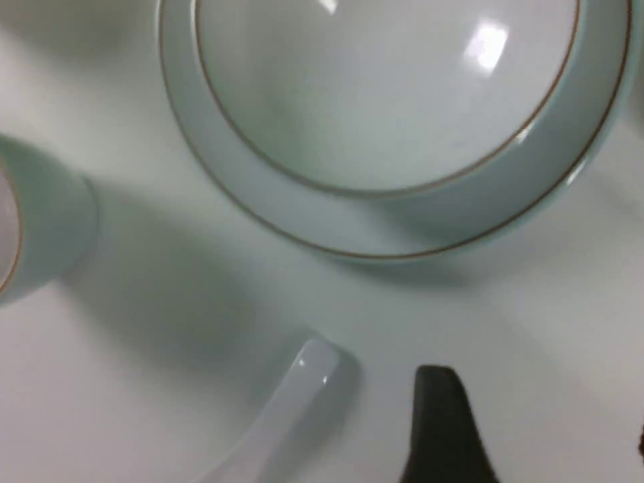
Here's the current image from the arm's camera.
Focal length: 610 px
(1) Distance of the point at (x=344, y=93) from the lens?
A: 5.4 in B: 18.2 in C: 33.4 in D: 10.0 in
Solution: D
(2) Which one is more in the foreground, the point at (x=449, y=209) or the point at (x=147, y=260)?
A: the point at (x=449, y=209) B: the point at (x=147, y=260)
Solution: A
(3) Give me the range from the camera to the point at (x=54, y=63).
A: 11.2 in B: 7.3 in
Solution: A
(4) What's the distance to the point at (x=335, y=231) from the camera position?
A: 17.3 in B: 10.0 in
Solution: B
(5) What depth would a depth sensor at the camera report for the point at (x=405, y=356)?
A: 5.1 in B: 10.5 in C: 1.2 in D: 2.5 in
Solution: B
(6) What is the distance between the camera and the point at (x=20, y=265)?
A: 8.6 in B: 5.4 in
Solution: A
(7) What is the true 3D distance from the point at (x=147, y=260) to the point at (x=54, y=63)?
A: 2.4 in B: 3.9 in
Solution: B
